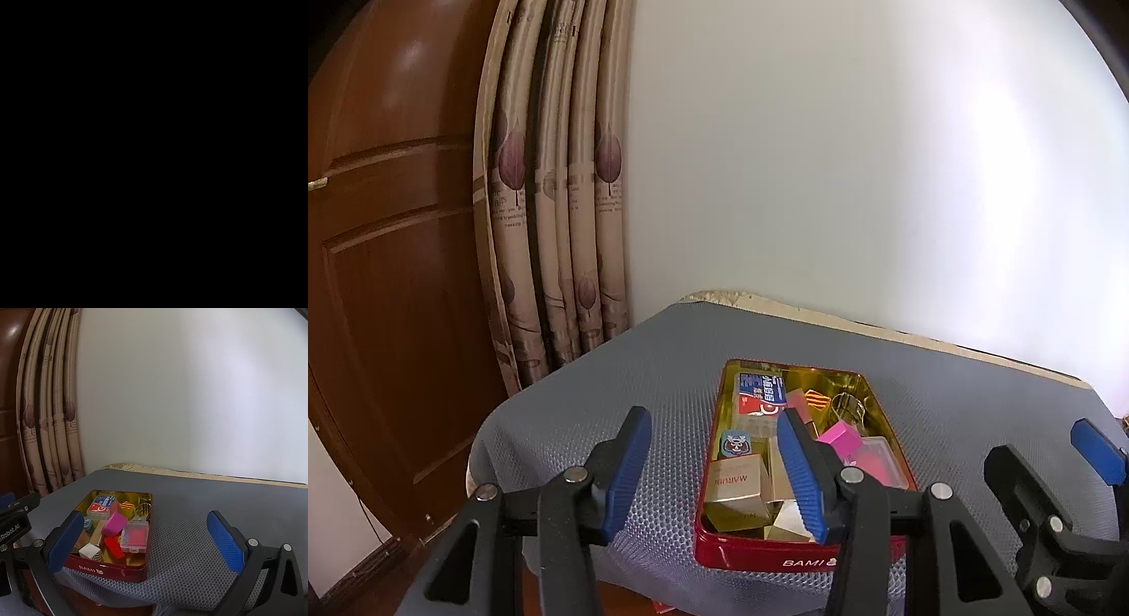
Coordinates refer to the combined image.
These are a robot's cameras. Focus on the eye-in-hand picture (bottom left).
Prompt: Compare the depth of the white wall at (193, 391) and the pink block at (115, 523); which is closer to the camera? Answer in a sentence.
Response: Measured from the camera, the closer of the white wall at (193, 391) and the pink block at (115, 523) is the pink block.

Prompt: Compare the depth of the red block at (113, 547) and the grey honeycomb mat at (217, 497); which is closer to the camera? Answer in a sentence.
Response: Measured from the camera, the closer of the red block at (113, 547) and the grey honeycomb mat at (217, 497) is the red block.

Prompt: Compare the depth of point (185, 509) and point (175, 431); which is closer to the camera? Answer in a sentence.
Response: Measured from the camera, the closer of point (185, 509) and point (175, 431) is point (185, 509).

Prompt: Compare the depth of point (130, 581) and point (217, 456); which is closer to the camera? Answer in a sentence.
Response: Measured from the camera, the closer of point (130, 581) and point (217, 456) is point (130, 581).

